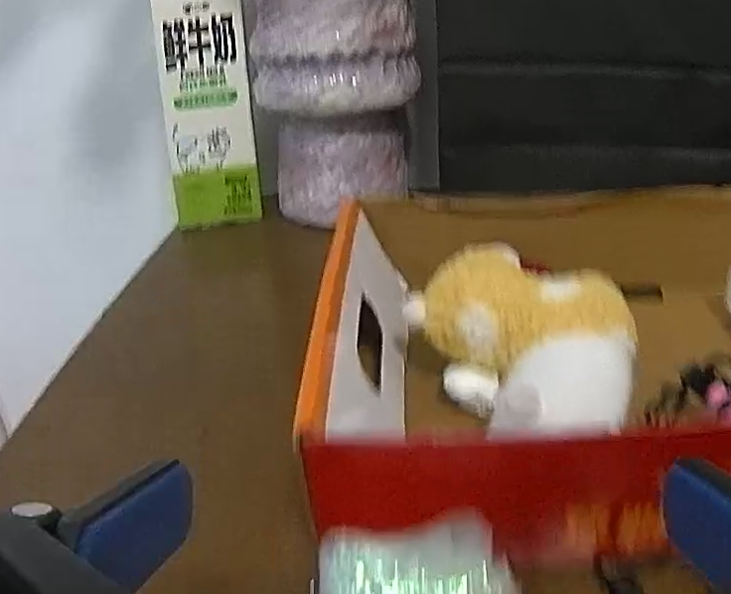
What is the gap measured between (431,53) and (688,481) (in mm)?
521

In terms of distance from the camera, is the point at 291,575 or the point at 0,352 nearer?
the point at 291,575

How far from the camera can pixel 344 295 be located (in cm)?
34.0

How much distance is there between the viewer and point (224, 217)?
628mm

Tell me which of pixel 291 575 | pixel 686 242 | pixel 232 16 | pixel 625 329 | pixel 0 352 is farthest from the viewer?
pixel 0 352

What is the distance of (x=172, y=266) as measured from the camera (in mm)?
561

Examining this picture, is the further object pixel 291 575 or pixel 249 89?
pixel 249 89

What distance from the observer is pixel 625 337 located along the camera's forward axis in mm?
327

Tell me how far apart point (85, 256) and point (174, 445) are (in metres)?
0.49

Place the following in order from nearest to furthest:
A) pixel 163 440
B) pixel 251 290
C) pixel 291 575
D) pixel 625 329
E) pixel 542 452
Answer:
pixel 542 452
pixel 291 575
pixel 625 329
pixel 163 440
pixel 251 290

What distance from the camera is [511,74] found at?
0.53m

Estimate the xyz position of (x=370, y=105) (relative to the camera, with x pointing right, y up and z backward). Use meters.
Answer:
(0.003, 0.144, -0.548)

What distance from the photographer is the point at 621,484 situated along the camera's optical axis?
237mm

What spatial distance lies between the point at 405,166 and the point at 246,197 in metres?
0.14

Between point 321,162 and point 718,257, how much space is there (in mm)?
310

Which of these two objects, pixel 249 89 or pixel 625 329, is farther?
pixel 249 89

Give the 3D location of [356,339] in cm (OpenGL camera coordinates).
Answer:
(-0.4, -1.9, -33.1)

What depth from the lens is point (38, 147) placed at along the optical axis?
0.73 meters

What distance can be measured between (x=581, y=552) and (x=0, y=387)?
0.84 m

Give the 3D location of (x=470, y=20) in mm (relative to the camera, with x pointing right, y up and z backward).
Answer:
(75, 205, -520)

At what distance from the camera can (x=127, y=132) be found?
2.339ft

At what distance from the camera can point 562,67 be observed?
52.7 centimetres

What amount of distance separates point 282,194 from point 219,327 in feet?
0.61
